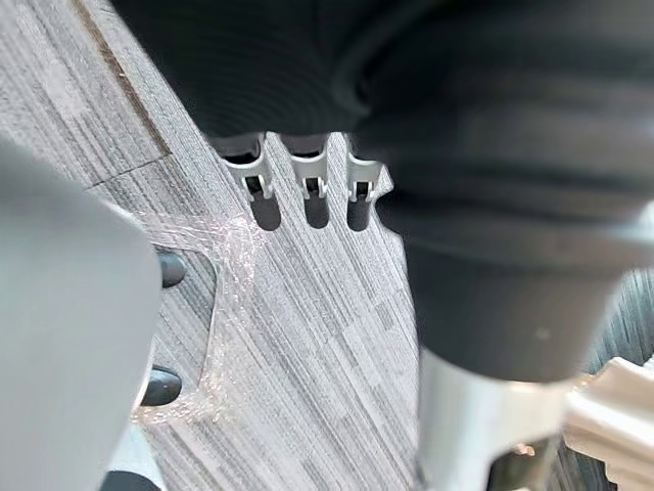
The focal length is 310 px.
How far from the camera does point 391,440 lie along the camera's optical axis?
0.731 metres

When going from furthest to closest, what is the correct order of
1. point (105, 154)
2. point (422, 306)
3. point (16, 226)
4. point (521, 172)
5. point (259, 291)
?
point (259, 291), point (105, 154), point (16, 226), point (422, 306), point (521, 172)

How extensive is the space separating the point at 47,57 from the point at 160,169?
0.610ft

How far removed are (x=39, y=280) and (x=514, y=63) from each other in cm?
13.4

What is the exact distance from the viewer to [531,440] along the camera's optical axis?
0.063 metres

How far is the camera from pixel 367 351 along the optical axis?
0.672 m

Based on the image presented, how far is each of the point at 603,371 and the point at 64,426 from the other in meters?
1.105

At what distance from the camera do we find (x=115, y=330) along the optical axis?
0.123 m

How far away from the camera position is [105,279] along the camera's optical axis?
4.72 inches

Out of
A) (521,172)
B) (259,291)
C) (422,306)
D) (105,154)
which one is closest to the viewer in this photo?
(521,172)

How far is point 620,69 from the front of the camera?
0.133 feet

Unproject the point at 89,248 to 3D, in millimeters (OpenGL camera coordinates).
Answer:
(-92, 3, -115)

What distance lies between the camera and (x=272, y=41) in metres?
0.056

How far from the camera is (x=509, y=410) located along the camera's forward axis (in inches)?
2.44

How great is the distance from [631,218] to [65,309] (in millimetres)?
151

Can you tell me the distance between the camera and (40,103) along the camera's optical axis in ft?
1.329

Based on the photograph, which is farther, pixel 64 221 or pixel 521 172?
pixel 64 221

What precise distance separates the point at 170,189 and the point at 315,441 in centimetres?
55.8

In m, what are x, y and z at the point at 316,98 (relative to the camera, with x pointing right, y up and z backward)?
(-0.004, 0.034, -0.067)

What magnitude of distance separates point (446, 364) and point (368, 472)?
2.644 ft

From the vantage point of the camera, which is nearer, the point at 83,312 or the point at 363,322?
the point at 83,312

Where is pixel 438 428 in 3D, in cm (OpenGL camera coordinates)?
(2.3, -3.9, -7.0)

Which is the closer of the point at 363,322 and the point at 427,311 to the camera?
the point at 427,311
